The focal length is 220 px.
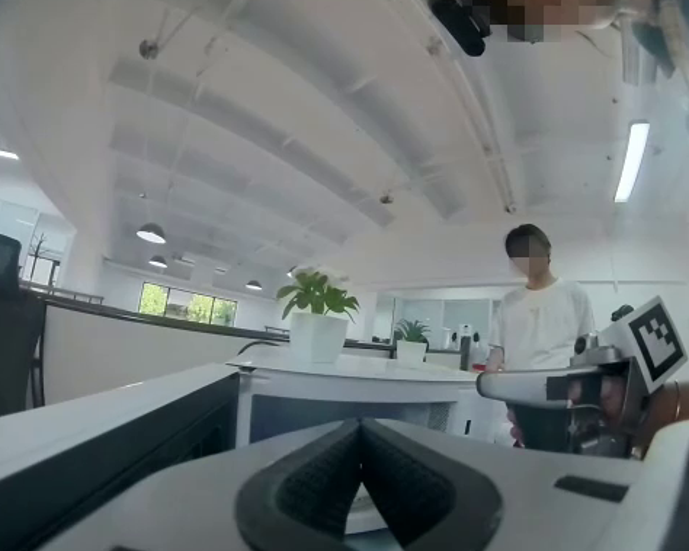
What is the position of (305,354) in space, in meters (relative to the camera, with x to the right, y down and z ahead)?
(-0.054, 0.108, 0.288)

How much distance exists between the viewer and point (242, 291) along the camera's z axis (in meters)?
5.558

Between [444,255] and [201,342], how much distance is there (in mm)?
3932

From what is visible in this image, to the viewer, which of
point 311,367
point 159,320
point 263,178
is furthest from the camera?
point 263,178

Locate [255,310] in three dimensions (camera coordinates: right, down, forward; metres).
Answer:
(-2.406, 0.897, 5.623)

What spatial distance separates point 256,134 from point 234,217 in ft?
6.803

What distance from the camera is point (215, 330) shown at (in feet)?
2.404

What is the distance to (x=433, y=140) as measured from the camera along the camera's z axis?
2.465 m

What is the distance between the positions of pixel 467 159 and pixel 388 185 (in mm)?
1268

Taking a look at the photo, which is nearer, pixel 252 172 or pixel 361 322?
pixel 252 172

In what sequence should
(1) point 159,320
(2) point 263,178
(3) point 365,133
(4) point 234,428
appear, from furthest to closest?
(2) point 263,178, (3) point 365,133, (1) point 159,320, (4) point 234,428

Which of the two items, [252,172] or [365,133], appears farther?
[252,172]

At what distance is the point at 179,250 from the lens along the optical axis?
4.727 m

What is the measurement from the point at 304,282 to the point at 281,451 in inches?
9.88

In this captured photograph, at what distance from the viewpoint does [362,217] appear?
432.8 cm

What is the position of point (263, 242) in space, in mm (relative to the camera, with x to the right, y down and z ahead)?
(-1894, -811, 5059)

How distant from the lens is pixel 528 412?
4.75 inches

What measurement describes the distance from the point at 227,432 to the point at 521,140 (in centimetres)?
336.7

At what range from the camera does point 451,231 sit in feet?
12.299

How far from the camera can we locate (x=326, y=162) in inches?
126.53

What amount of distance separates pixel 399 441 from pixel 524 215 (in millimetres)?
4306

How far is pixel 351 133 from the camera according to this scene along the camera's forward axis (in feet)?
8.747

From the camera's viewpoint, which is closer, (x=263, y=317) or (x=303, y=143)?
(x=303, y=143)
